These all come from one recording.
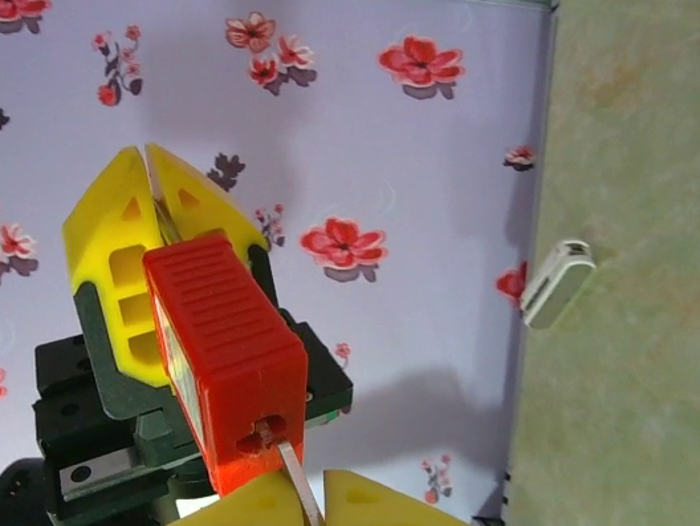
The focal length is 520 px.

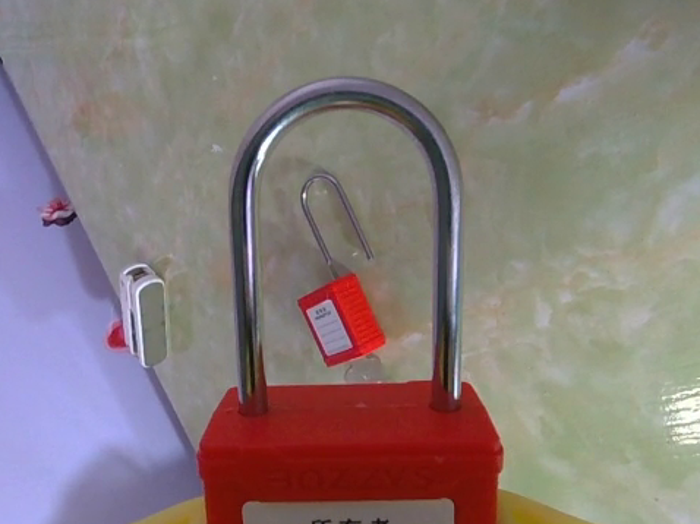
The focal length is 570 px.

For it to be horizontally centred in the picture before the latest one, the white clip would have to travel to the left.
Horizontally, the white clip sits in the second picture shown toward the left.
